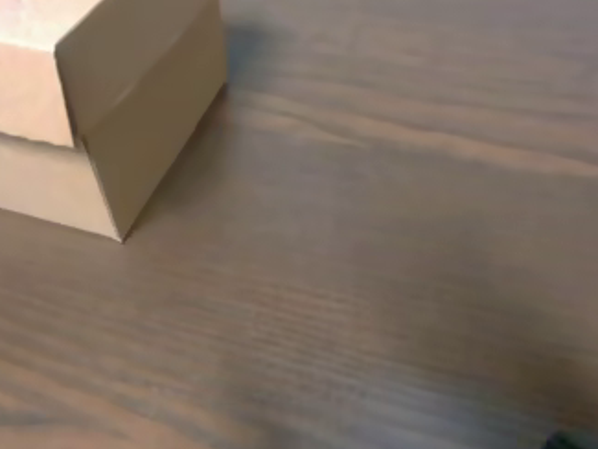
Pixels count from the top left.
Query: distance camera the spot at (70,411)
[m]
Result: 0.217 m
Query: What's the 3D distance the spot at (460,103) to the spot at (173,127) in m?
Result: 0.159 m
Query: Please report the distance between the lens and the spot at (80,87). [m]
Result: 0.214 m
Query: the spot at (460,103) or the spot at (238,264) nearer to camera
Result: the spot at (238,264)
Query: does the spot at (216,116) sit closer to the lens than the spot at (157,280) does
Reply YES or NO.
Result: NO
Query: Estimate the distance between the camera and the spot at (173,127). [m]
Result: 0.299 m
